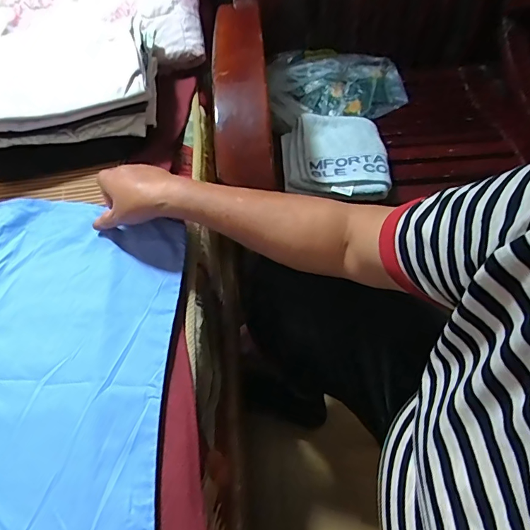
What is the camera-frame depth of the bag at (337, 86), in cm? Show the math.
Opposite edges: (268, 94), (400, 75)
Physical size across the line of sight ≈ 28.6 cm
Apparent size = √((400 - 268)² + (94 - 75)²) = 133 px
Focal length ≈ 420 px
Depth = focal length · physical size / apparent size = 420 · 28.6 / 133 = 90.3 cm
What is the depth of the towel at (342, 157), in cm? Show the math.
Opposite edges: (282, 157), (388, 157)
Physical size across the line of sight ≈ 19.0 cm
Apparent size = 388 - 282 = 106 px
Depth = focal length · physical size / apparent size = 420 · 19.0 / 106 = 75.3 cm
